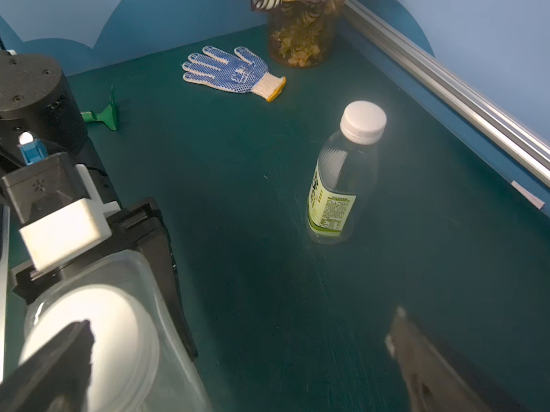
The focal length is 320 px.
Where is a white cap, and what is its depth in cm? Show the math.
Pixel: (363, 121)
Opposite edges: (356, 143), (370, 102)
Apparent size = sqrt((370 - 356)^2 + (143 - 102)^2) = 43 px
True size ≈ 4.2 cm
Depth = focal length * true size / apparent size = 320 * 4.2 / 43 = 31.3 cm
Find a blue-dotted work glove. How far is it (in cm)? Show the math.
Pixel: (236, 74)
Opposite edges: (188, 57), (285, 81)
Apparent size = sqrt((285 - 188)^2 + (81 - 57)^2) = 100 px
True size ≈ 22.5 cm
Depth = focal length * true size / apparent size = 320 * 22.5 / 100 = 72.0 cm
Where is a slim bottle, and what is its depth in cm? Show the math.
Pixel: (344, 183)
Opposite edges: (316, 165), (376, 180)
Apparent size = sqrt((376 - 316)^2 + (180 - 165)^2) = 62 px
True size ≈ 6.4 cm
Depth = focal length * true size / apparent size = 320 * 6.4 / 62 = 33.0 cm
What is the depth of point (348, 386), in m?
0.345
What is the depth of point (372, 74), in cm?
68.1
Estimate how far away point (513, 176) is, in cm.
50.4
